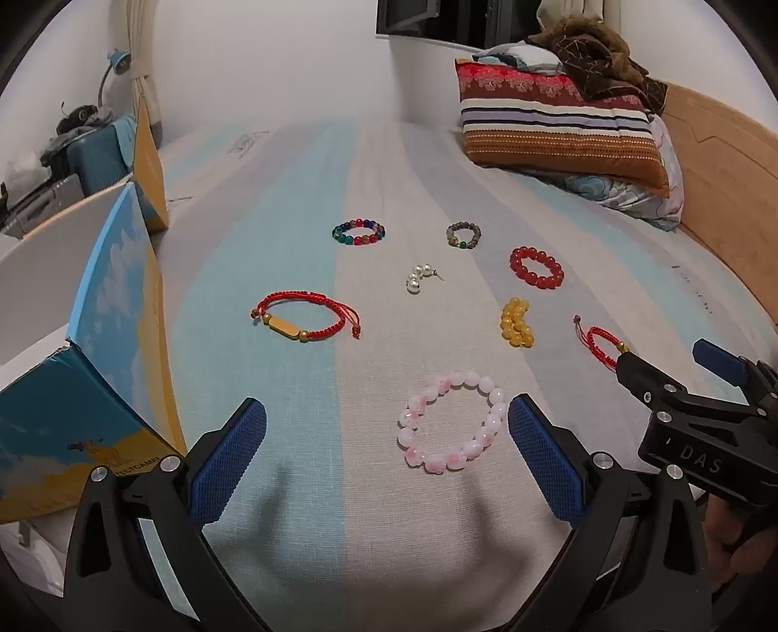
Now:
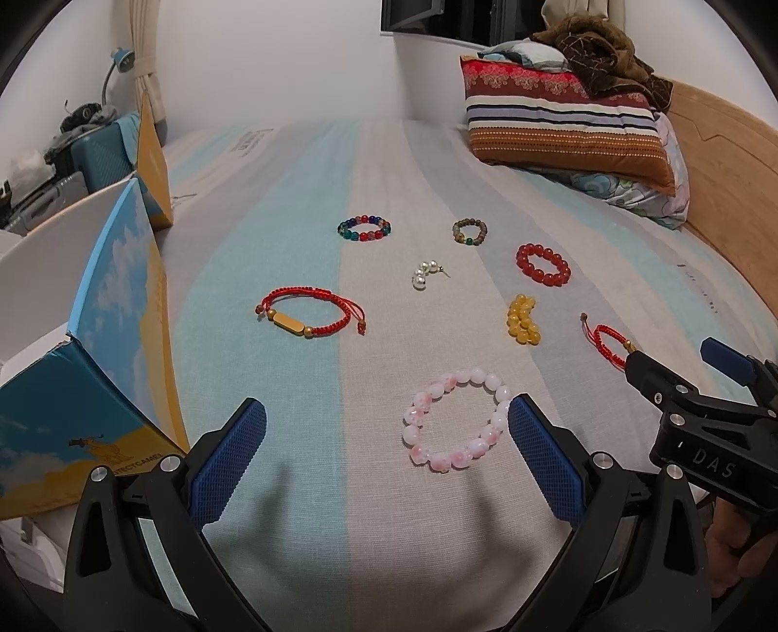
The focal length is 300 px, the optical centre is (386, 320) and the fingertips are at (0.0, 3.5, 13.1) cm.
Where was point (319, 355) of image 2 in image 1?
[315, 358]
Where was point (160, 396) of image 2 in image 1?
[158, 399]
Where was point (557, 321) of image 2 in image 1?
[551, 323]
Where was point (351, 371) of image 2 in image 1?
[347, 374]
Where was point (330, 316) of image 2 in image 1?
[325, 320]
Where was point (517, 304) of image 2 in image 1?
[510, 306]
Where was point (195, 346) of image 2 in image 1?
[192, 350]
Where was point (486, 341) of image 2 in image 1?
[479, 344]
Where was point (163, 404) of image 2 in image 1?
[161, 407]
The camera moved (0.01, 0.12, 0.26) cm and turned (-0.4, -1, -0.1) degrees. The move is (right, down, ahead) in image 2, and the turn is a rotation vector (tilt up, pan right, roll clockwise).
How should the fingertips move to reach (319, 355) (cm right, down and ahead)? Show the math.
In image 1: (315, 358)
Lens distortion: small
Corrected for the turn = (315, 358) rotated by (0.4, 1, 0.1) degrees = (321, 356)
Shift in x = 321 − 319 = 2 px, too small to triangulate
Depth by eye ≈ 21.1 cm
Right of the camera = (x − centre x) × depth ÷ focal length = (319 − 386) × 21.1 ÷ 300 = -4.7 cm
Down from the camera = (y − centre y) × depth ÷ focal length = (355 − 320) × 21.1 ÷ 300 = 2.5 cm
Offset = (right, down, depth) − fingertips = (-4.7, 2.5, 21.1) − (0.0, 3.5, 13.1) = (-4.7, -1.0, 8.0) cm
Between the fingers? no
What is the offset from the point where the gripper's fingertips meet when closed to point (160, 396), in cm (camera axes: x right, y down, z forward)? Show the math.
In image 1: (158, 399)
Lens distortion: too large to triangulate
Depth by eye ≈ 14.0 cm
Right of the camera ≈ -13.8 cm
Down from the camera ≈ 4.6 cm
Offset = (right, down, depth) − fingertips = (-13.8, 4.6, 14.0) − (0.0, 3.5, 13.1) = (-13.8, 1.1, 0.9) cm
Between the fingers? no
